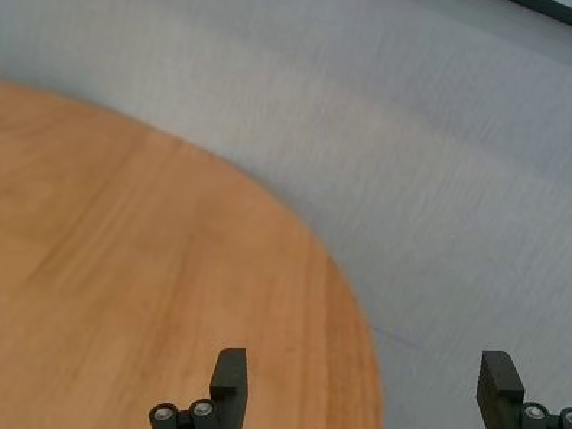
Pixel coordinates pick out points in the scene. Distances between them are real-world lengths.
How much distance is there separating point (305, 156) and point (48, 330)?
307 millimetres

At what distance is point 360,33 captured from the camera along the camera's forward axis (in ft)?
1.651

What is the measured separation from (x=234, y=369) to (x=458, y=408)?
0.547m

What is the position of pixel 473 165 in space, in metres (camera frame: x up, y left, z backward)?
(0.045, -0.173, -0.517)

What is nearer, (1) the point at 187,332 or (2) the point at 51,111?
(1) the point at 187,332

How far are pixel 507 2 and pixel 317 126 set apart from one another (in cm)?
20.1

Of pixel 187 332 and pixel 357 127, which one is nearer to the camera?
pixel 187 332

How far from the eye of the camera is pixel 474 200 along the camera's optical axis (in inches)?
20.84

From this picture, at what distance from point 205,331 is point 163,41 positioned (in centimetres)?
32.2

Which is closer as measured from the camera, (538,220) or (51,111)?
(538,220)

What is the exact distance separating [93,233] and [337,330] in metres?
0.190

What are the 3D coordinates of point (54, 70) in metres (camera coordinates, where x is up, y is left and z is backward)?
(0.153, 0.245, -0.620)

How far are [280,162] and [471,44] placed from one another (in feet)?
0.704

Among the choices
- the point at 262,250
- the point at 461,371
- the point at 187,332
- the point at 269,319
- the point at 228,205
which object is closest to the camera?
the point at 187,332

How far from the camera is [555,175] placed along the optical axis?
1.625 ft

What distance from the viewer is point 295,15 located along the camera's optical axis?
0.516m

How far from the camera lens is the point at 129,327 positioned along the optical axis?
1.159 feet

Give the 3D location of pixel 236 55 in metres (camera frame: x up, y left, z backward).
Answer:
(0.152, 0.047, -0.550)

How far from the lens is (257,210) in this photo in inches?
20.62

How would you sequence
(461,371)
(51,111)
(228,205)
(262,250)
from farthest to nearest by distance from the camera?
1. (461,371)
2. (51,111)
3. (228,205)
4. (262,250)

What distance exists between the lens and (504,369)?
0.151 metres

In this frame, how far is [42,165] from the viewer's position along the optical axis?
482 millimetres

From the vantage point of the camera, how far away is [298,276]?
452mm
